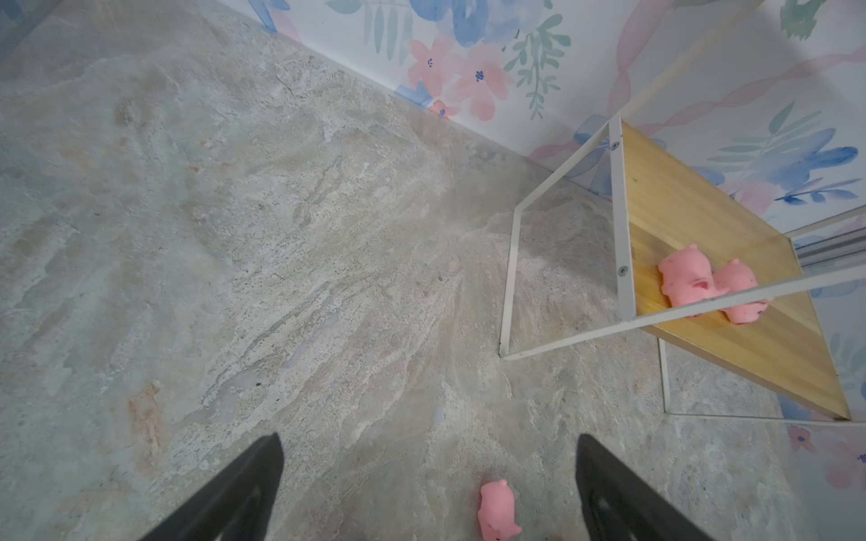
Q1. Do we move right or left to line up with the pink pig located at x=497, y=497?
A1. Should be right.

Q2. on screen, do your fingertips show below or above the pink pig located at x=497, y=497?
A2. The fingertips appear above the pink pig located at x=497, y=497 in the shot.

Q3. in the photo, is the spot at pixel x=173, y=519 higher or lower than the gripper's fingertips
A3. The spot at pixel x=173, y=519 is lower in the photo.

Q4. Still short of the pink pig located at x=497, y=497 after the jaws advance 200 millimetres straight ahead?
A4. no

